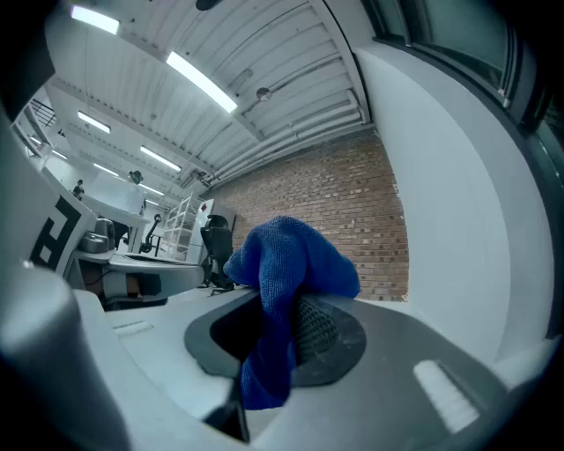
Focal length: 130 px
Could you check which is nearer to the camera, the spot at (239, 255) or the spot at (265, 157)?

the spot at (239, 255)

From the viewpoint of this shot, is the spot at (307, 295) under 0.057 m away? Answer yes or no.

no

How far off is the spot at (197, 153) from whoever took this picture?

2.68 m

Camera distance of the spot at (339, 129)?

1.56 m

